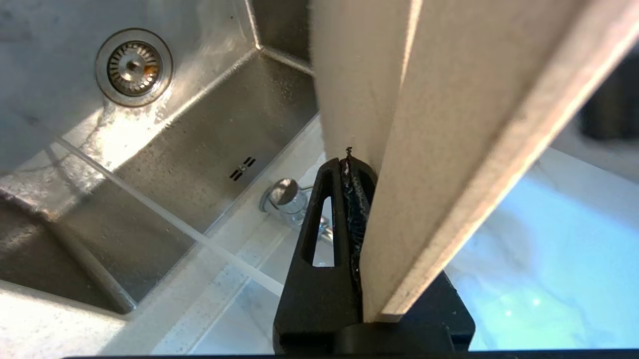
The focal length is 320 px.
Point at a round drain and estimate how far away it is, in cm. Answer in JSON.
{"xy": [134, 61], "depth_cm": 47.0}
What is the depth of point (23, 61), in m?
0.37
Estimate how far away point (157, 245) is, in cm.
45.8
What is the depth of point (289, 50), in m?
0.63
